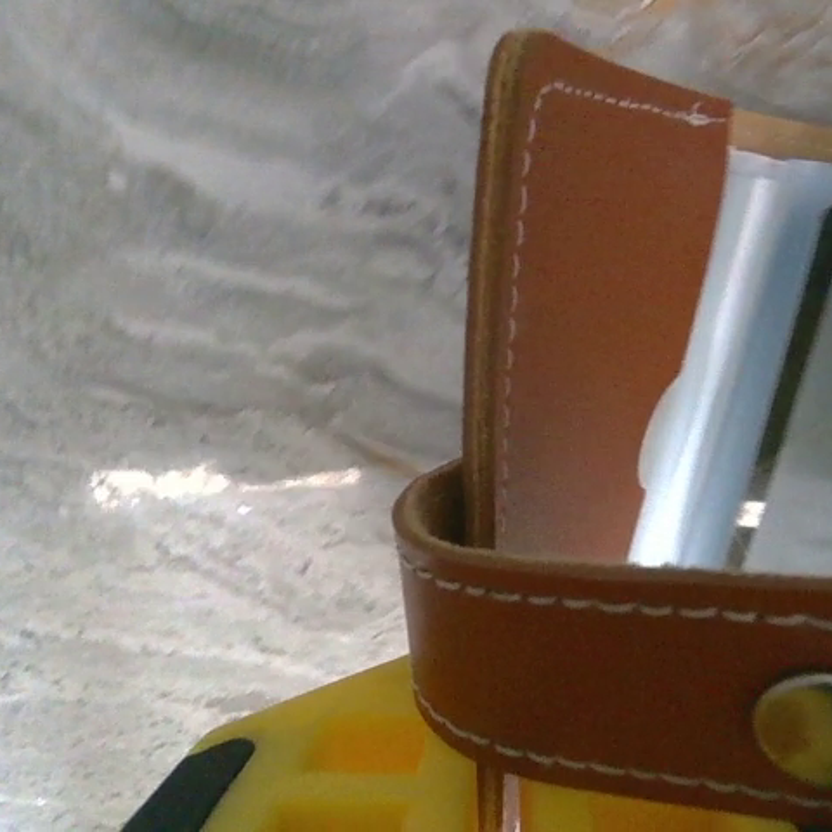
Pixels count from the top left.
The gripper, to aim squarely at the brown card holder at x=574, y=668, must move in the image up.
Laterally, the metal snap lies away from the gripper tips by 2 cm right.
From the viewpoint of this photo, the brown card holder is 5 cm away.
